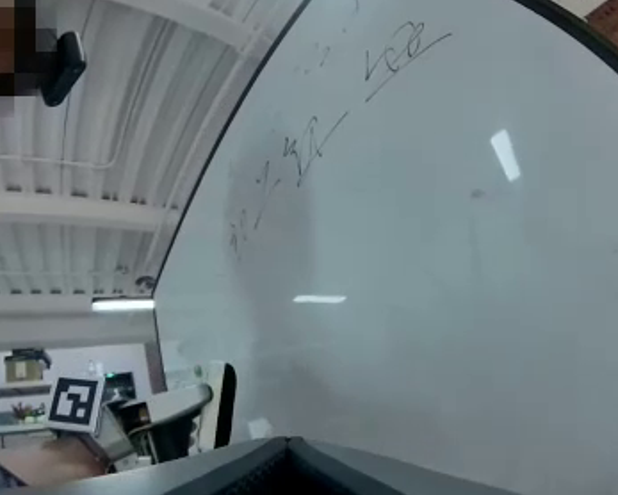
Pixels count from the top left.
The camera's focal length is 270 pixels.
**Along the viewing direction, how far away is point [504, 358]? Roughly is fine.**
6 inches.

**Along the viewing direction, how far away is point [77, 109]? Roughly is fine.**
50 inches.

**Along the viewing direction, how far away is point [472, 349]? Roughly is fine.**
7 inches.

**Along the viewing direction, how far away is point [501, 269]? Roughly is fine.**
7 inches.

**Along the viewing direction, how far away is point [369, 168]? Roughly is fine.**
11 inches.

**Along the viewing direction, how far away is point [72, 243]? Roughly is fine.**
80 inches.

**Q: distance between point [139, 246] and point [72, 243]? Roughly is fine.**
27 inches.

**From where this photo was taken, how far away is point [139, 246]? Roughly is fine.**
98 inches.

